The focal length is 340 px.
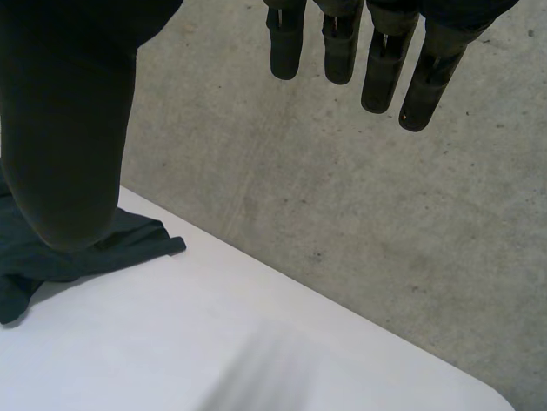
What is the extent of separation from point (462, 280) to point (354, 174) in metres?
0.29

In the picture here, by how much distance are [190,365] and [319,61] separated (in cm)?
58.0

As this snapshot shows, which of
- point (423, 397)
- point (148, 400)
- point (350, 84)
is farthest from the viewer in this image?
point (350, 84)

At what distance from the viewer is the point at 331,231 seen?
72.2 centimetres

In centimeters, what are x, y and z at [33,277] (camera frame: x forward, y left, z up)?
(44.1, 31.3, -9.4)

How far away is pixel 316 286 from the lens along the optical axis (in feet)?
2.46

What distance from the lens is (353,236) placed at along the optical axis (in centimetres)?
71.0

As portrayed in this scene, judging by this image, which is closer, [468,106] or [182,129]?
[468,106]

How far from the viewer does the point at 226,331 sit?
0.50 meters

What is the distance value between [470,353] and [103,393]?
0.66 meters

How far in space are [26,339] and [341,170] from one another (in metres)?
0.57

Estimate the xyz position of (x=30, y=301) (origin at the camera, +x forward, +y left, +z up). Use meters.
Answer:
(0.416, 0.298, -0.118)

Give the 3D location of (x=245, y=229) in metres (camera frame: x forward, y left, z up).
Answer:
(0.784, 0.063, -0.054)

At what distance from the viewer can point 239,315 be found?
0.55m

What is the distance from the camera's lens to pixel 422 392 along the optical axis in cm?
56.1

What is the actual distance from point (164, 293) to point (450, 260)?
52.8 cm

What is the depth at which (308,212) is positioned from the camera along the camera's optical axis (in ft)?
2.40

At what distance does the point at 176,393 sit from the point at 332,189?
471 mm

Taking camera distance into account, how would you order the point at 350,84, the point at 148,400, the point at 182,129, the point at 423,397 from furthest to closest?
the point at 182,129 > the point at 350,84 > the point at 423,397 > the point at 148,400

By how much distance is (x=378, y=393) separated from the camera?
20.16 inches

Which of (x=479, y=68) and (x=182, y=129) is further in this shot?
(x=182, y=129)

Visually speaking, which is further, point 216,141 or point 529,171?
point 216,141

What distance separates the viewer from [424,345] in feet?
2.29
